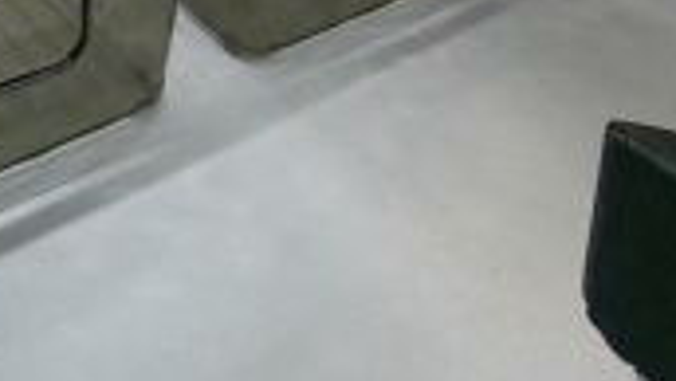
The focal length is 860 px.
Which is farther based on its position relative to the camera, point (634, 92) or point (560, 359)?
point (634, 92)

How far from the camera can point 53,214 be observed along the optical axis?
0.215 meters

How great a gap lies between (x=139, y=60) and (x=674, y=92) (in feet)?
0.637

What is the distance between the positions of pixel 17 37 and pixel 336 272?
4.80 inches

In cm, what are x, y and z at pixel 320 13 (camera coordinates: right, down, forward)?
(-0.6, -5.9, 28.3)

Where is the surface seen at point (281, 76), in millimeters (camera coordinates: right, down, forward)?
(-19, -37, 274)

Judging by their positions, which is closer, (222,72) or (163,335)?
(163,335)

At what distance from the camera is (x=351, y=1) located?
292mm

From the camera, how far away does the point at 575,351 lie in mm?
229

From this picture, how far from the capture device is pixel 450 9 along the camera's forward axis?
32.4 cm

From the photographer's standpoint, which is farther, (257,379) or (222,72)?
(222,72)

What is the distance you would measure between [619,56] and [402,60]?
87mm

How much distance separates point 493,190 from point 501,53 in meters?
0.071

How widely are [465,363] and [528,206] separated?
0.062 meters

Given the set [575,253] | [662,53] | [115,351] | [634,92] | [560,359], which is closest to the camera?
[115,351]

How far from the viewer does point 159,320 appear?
0.203 m

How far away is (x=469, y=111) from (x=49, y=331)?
6.04 inches

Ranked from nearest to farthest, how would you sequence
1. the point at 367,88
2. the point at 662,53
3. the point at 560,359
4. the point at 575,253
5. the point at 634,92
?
the point at 560,359
the point at 575,253
the point at 367,88
the point at 634,92
the point at 662,53

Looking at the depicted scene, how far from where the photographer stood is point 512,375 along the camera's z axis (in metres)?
0.219

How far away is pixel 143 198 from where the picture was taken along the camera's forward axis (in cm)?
22.7

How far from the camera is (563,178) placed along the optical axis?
273 millimetres

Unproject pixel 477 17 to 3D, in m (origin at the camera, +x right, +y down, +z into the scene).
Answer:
(0.051, -0.065, 0.324)

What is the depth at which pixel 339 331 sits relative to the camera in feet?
0.704
